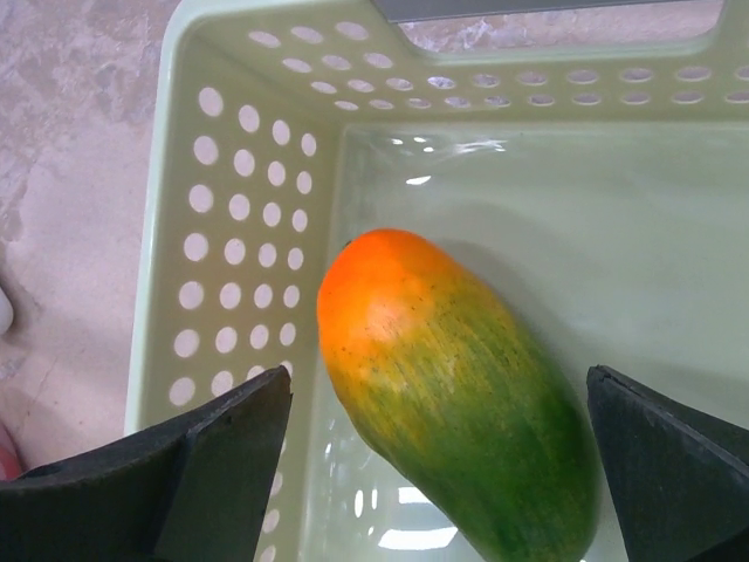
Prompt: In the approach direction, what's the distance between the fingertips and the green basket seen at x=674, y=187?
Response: 5.8 centimeters

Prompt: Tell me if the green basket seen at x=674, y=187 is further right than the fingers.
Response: yes

